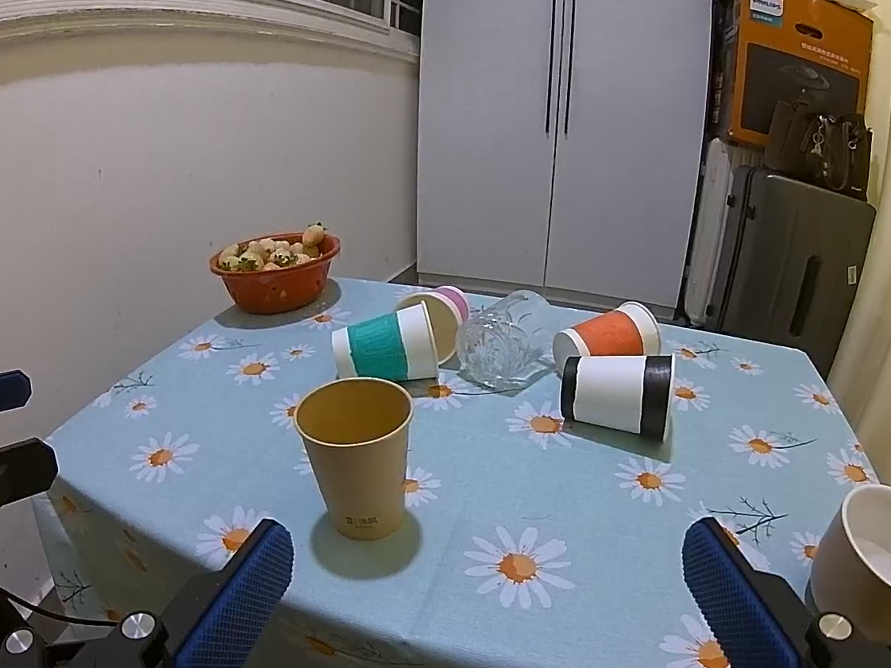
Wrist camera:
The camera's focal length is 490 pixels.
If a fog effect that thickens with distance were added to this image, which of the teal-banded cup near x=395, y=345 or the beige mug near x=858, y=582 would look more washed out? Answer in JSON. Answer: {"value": "the teal-banded cup"}
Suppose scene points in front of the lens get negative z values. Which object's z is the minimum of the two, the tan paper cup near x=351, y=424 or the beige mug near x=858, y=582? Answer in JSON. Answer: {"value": "the tan paper cup"}
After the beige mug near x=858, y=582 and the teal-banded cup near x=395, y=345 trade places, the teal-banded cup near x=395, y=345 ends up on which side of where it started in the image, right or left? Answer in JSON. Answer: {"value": "right"}
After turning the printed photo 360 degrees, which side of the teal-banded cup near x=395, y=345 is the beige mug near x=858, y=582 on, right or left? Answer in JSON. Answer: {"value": "right"}
